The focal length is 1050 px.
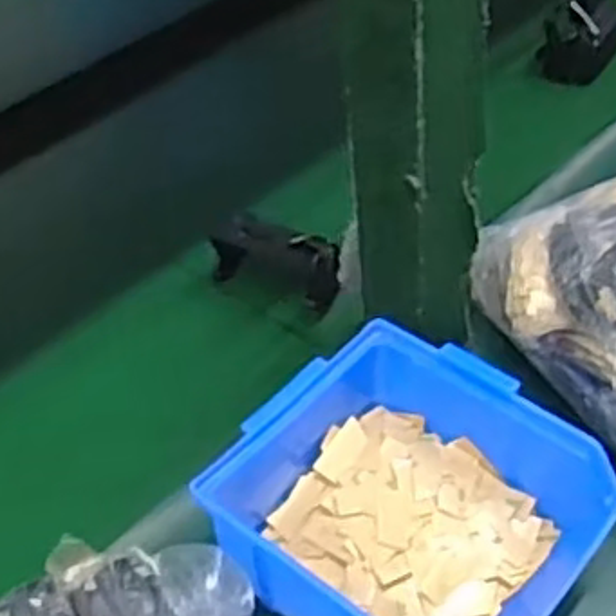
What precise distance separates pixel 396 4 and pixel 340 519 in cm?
21.3

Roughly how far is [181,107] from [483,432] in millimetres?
400

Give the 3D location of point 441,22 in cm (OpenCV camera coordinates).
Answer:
(5.2, -11.0, 40.7)

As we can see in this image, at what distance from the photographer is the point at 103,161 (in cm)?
74.5

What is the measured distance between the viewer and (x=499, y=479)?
1.523 ft

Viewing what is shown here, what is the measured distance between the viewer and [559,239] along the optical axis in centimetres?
52.1

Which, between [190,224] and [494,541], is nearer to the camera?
[494,541]

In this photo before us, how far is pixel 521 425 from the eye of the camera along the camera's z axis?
0.44 m

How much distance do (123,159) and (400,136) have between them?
353 mm

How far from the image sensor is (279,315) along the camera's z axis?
0.59 metres

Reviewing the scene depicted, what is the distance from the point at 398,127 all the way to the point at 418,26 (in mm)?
50

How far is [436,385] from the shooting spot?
46.6cm

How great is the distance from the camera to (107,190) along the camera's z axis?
747 millimetres

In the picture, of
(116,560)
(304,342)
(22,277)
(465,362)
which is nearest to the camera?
(116,560)

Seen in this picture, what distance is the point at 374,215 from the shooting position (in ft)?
1.59

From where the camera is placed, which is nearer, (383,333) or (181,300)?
(383,333)

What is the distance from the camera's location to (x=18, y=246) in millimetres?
720

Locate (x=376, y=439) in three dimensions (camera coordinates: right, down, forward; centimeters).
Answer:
(3.2, 6.0, 47.8)

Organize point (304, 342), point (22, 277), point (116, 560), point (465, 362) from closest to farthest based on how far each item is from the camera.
point (116, 560), point (465, 362), point (304, 342), point (22, 277)

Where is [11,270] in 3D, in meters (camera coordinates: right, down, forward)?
(-0.196, -0.025, 0.719)

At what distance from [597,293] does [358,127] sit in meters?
0.14

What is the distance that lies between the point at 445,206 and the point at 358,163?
0.04 m

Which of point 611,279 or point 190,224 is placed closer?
point 611,279
